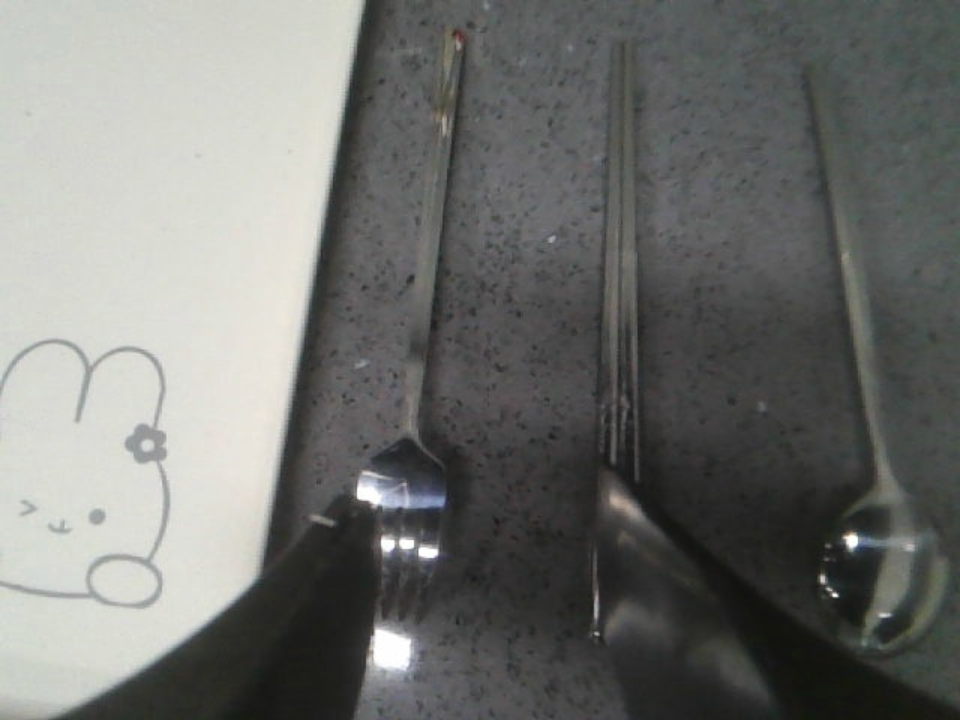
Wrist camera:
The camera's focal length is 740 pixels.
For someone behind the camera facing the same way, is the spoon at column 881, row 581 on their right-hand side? yes
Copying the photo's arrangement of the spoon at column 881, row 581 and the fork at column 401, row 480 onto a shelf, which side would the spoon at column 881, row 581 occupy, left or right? right
